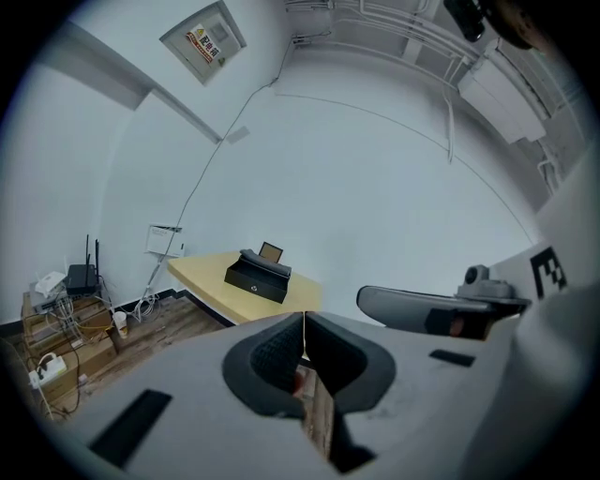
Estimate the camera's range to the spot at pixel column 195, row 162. 84.1 cm
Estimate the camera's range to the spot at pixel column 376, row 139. 87.5 cm
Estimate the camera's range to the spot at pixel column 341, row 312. 91.2 cm
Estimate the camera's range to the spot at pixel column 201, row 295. 37.5 cm
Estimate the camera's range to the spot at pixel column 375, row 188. 88.4 cm
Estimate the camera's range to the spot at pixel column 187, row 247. 106.3 cm
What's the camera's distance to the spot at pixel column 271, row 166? 97.2 cm
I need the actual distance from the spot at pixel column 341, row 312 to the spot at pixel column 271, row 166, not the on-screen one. 117.8 cm
